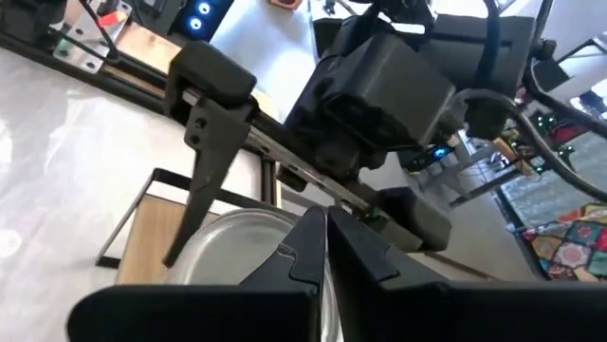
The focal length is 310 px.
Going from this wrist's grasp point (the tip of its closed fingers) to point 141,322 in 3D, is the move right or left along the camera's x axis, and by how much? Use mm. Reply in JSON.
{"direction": "left", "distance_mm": 29}

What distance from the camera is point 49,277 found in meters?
0.30

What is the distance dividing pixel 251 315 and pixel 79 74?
0.53 metres

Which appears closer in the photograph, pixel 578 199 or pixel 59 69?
pixel 59 69

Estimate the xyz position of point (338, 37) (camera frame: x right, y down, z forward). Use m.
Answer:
(0.025, -0.090, 0.210)

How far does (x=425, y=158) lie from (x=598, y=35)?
7.240 feet

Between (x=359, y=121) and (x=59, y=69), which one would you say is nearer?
(x=359, y=121)

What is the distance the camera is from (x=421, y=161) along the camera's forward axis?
3179 mm

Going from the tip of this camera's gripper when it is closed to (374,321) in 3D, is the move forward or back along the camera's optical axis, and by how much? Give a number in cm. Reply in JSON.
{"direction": "back", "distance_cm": 4.7}

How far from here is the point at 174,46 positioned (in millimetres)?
607

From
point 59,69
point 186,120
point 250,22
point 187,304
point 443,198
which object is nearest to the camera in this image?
point 187,304

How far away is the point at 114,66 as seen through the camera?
47.5 cm

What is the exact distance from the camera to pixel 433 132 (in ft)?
0.49

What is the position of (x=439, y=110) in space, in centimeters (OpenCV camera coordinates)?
(6.7, -2.8, 14.8)

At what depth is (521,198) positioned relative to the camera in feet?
13.01

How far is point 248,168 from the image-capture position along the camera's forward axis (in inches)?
21.94

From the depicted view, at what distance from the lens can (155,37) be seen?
58.4 centimetres

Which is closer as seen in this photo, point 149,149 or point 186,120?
point 186,120

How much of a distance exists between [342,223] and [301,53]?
3.30 m

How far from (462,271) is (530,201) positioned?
1949 mm

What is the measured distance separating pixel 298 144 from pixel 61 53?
1.411 ft

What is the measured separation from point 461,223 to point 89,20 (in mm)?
3602

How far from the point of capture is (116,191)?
386mm

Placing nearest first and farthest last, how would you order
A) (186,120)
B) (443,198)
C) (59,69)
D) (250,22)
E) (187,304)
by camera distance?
(187,304) → (186,120) → (59,69) → (250,22) → (443,198)

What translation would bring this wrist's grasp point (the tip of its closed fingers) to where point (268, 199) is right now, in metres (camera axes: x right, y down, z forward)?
(-0.066, 0.031, 0.419)

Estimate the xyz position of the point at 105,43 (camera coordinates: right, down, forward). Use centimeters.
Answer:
(-29.9, -19.4, 46.7)

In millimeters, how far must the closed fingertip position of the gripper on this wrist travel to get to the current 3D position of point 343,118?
73
